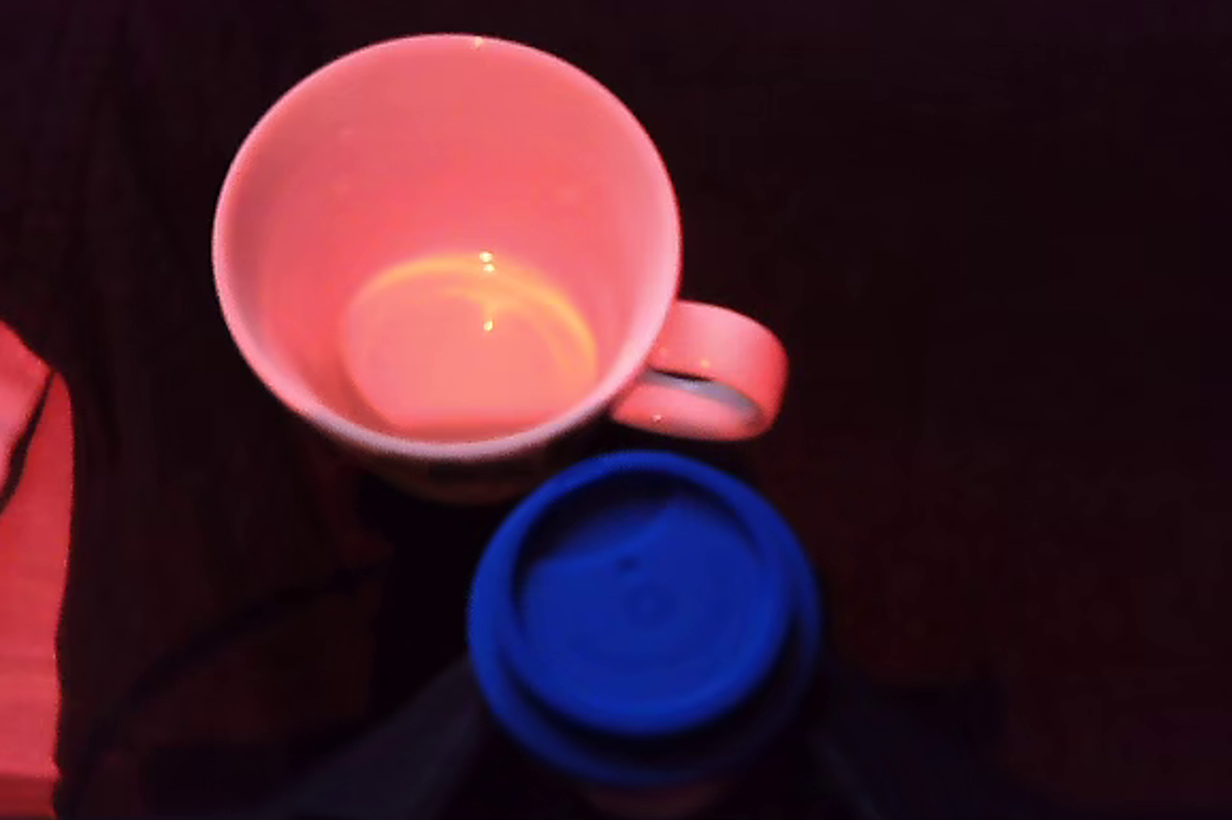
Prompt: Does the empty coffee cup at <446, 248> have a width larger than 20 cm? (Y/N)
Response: N

